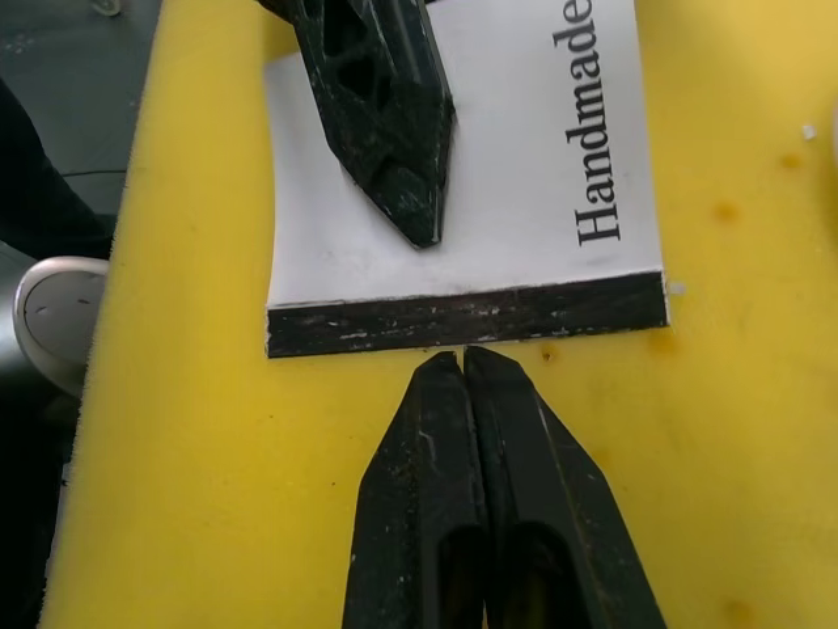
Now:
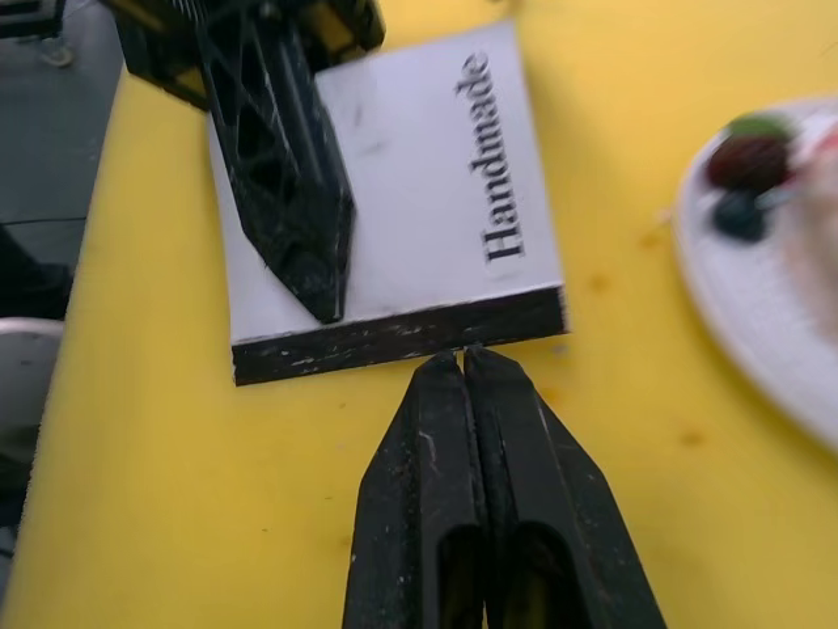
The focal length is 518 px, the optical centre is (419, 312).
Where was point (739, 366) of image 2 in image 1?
out of view
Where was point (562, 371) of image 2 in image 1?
[683, 315]
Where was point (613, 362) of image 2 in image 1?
[746, 306]
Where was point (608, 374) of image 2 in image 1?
[740, 320]
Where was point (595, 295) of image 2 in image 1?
[722, 226]
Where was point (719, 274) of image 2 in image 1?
out of view
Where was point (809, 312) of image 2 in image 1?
out of view
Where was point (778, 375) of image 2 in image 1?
out of view
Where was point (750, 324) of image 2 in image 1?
out of view
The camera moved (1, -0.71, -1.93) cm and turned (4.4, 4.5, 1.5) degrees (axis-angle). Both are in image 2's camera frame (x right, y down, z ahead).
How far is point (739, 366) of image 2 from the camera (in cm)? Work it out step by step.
Match in image 1: out of view, so can't triangulate
Depth ≈ 12.9 cm
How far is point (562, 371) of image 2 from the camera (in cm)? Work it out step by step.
Match in image 1: (683, 315)
Lens distortion: small
Corrected for the turn = (683, 315) rotated by (-4.4, -4.5, -1.5) degrees = (635, 348)
Parallax in x = 635 − 562 = 73 px
Pixels from centre = 635 − 419 = 216 px
Depth = (focal length × move right − pixels from centre × move ahead) ÷ parallax = (518 × 1 − 216 × (-1.93)) ÷ 73 = (518 − (-416.88)) ÷ 73 = 934.88 ÷ 73 = 12.8 cm
